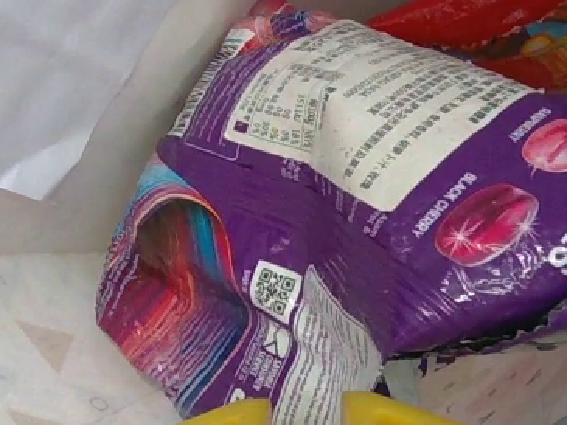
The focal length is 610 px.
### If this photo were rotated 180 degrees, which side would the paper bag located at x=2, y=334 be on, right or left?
right

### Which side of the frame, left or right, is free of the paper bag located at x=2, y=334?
right

